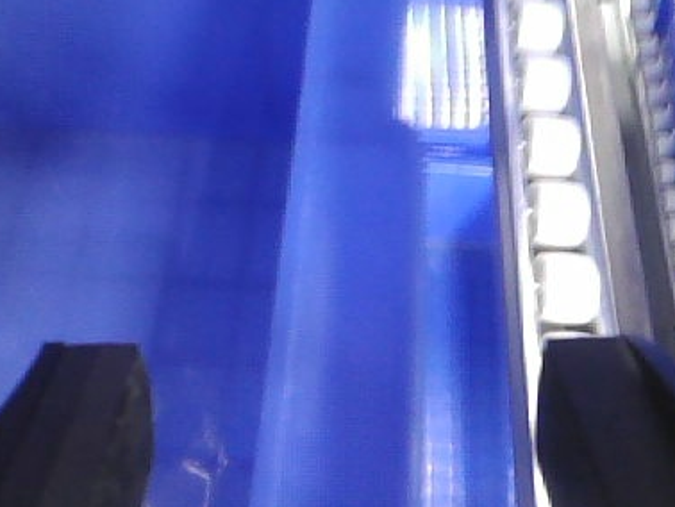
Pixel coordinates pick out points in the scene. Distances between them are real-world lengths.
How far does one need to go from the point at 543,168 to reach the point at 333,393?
0.886 feet

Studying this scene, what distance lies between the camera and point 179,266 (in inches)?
12.98

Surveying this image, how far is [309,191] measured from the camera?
172 mm

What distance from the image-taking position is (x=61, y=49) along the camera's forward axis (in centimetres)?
30.8

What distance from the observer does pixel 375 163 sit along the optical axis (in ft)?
0.576

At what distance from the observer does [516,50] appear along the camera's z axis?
0.436 metres

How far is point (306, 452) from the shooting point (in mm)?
161

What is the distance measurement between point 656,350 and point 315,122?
3.50 inches

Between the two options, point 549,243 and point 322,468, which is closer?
point 322,468

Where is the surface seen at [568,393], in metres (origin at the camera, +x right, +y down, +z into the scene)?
(0.027, 0.016, 0.105)

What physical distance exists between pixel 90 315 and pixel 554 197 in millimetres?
210

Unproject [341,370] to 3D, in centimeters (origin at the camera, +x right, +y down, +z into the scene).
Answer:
(0.1, 2.1, 16.7)

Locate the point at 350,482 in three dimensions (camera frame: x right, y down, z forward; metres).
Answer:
(0.002, 0.040, 0.162)

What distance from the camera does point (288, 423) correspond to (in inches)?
6.39

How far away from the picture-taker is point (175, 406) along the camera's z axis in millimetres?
311

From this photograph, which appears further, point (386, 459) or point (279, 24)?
point (279, 24)

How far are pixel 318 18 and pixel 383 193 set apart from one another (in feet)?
0.137

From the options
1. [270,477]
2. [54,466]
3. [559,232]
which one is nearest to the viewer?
[54,466]

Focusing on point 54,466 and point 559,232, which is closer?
point 54,466

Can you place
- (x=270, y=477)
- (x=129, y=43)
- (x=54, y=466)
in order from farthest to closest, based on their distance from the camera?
(x=129, y=43)
(x=270, y=477)
(x=54, y=466)

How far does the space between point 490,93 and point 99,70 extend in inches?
7.97

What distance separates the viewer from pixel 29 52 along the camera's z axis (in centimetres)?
31.1

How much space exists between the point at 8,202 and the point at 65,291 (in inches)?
1.86
